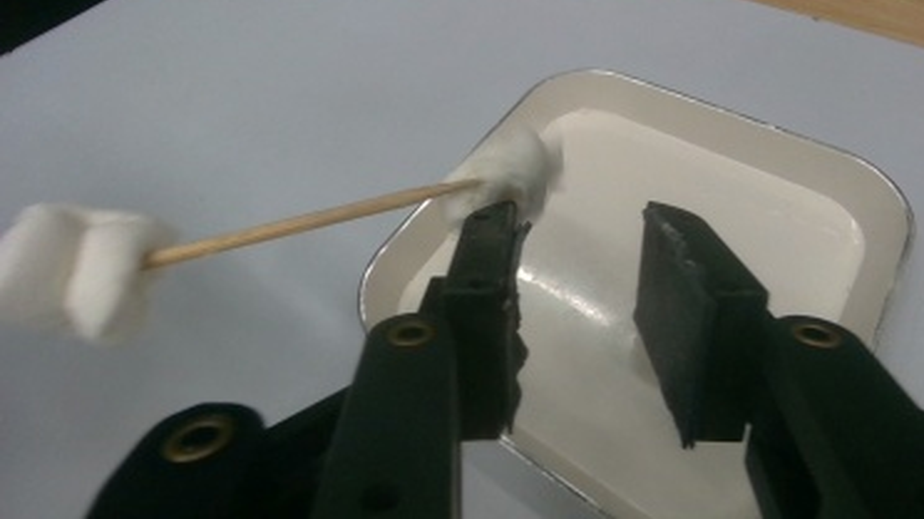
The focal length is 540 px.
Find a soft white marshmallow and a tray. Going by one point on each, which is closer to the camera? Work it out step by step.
Soft white marshmallow: at (75, 249), depth ≈ 8.5 cm
Tray: at (798, 202), depth ≈ 20.4 cm
Depths: 8.5 < 20.4
Closer to the camera: soft white marshmallow
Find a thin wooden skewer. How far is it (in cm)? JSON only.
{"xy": [172, 254], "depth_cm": 9.3}
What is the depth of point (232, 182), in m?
0.25
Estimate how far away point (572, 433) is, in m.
0.17
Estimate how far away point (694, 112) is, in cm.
22.0
